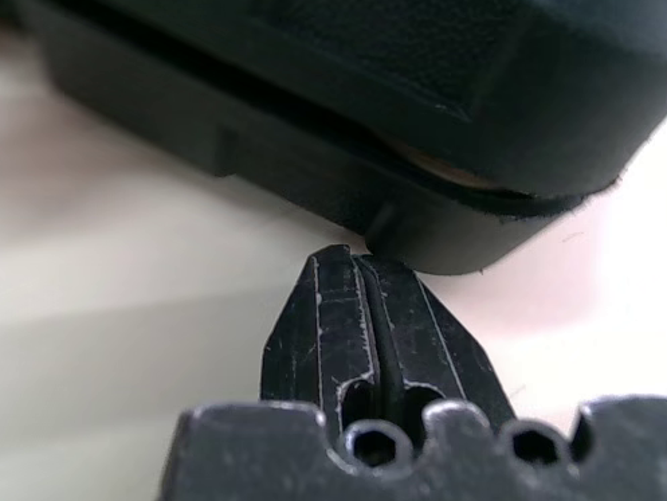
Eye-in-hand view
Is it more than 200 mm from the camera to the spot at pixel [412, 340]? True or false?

false

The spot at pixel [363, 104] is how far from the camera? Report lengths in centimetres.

7.4

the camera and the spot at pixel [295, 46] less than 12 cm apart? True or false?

true

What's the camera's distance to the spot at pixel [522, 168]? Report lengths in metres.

0.074

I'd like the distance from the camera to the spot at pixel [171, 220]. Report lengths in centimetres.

10.7

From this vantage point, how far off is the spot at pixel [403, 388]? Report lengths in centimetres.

6.1

